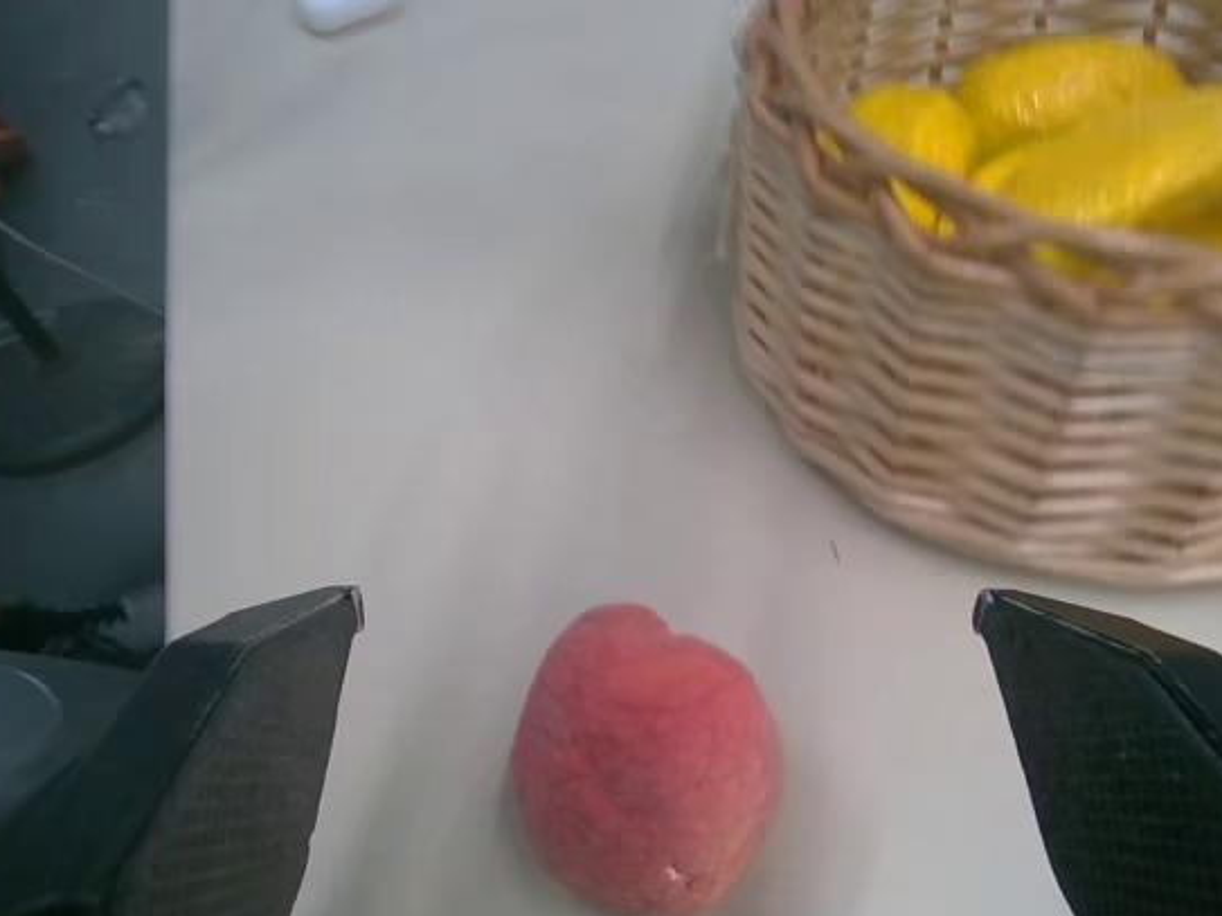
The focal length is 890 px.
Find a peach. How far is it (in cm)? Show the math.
Location: (644, 757)
Edges: (581, 894), (707, 642)
Size in the image = √((707 - 581)² + (894 - 642)²) = 282 px
Actual size ≈ 5.5 cm
Depth = focal length × actual size / size in the image = 890 × 5.5 / 282 = 17.4 cm
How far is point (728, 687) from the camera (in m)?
0.170
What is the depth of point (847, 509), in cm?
24.6
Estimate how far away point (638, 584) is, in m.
0.239
